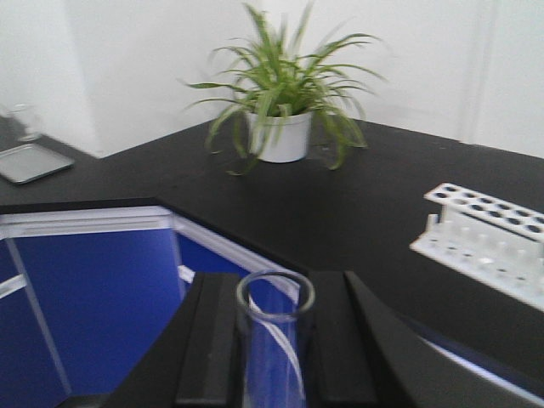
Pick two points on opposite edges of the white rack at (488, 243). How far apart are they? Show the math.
Physical span ≈ 13.7 cm
Opposite edges: (472, 278), (508, 202)
Span in the image = √((508 - 472)² + (278 - 202)²) = 84 px
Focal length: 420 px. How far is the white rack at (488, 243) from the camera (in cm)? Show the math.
Depth = focal length × physical span / span in the image = 420 × 13.7 / 84 = 68.5 cm
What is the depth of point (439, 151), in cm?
111.5
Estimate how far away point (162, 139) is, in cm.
124.4
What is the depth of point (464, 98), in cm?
113.2
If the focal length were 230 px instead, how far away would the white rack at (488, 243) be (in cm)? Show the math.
Depth = focal length × physical span / span in the image = 230 × 13.7 / 84 = 37.5 cm
